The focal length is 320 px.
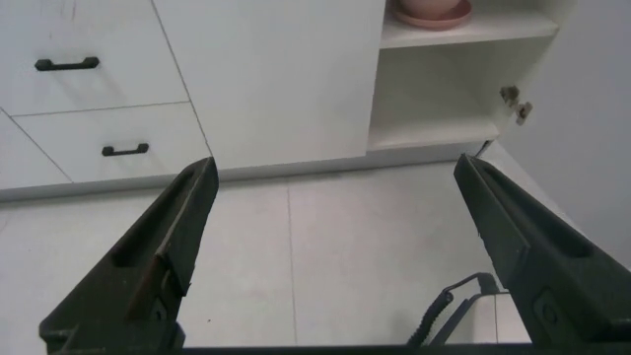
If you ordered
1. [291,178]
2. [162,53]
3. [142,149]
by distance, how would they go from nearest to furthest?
[162,53] → [142,149] → [291,178]

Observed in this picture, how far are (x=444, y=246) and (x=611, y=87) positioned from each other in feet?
1.489

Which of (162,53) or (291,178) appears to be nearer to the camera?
(162,53)

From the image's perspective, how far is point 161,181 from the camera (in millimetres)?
913

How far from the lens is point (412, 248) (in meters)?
0.802

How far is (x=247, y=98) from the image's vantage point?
68.1 cm

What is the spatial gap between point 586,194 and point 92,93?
1028 mm

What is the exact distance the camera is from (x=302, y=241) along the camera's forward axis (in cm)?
82.2

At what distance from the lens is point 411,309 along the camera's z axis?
709 millimetres

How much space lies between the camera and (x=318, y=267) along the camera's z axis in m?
0.776

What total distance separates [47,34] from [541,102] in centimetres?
98.8

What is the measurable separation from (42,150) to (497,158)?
119.7 cm

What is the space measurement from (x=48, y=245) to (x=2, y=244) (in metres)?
0.126

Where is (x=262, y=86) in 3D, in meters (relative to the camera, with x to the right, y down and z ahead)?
(-0.108, -0.196, 0.664)

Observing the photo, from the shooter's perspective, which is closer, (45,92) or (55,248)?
(45,92)

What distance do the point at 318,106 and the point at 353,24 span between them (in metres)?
0.186

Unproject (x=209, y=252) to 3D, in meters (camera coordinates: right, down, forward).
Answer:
(-0.262, 0.174, 0.803)

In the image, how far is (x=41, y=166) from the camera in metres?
0.782

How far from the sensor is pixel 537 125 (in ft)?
2.446

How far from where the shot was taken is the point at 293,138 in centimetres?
78.1

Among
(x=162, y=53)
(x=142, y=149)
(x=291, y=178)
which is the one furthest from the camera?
(x=291, y=178)

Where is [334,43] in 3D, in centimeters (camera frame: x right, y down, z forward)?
(3.6, -26.0, 60.9)

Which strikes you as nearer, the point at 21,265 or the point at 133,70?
the point at 133,70
